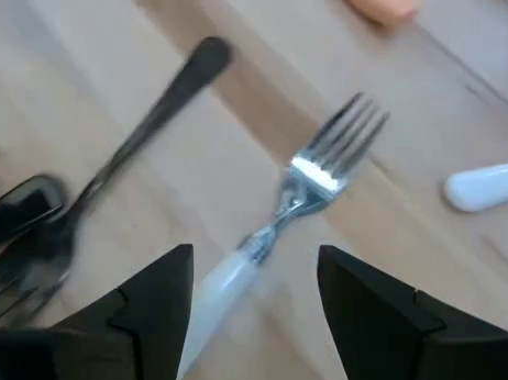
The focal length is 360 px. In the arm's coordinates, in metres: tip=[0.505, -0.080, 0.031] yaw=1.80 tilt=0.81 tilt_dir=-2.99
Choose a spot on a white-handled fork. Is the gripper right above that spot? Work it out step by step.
White-handled fork: at (290, 209)
Spot straight below the gripper: (245, 281)
Error right in the picture ≈ 0.021 m
Error up in the picture ≈ 0.031 m
Picture right, in the arm's axes = (cos(yaw), sin(yaw)) = (cos(1.80), sin(1.80)) = (-0.227, 0.974)
Picture up, in the arm's axes = (-sin(yaw), cos(yaw)) = (-0.974, -0.227)
Move = error right * picture right + error up * picture up = 0.021 * (-0.227, 0.974) + 0.031 * (-0.974, -0.227) = (-0.035, 0.013) m
Target = tip + move = (0.505, -0.080) + (-0.035, 0.013) = (0.470, -0.067) m
Distance to move = sqrt((-0.035)^2 + 0.013^2) = 0.037 m
Lined up (within 0.02 m)? 0.037 >= 0.02, so no
